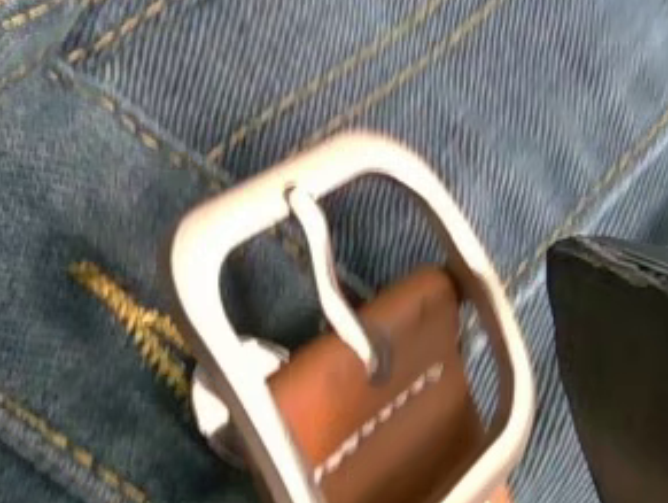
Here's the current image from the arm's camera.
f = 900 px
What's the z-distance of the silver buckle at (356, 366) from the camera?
Estimated at 4.5 inches.
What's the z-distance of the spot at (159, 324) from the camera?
Estimated at 4.4 inches.
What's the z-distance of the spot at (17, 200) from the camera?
Estimated at 4.2 inches.
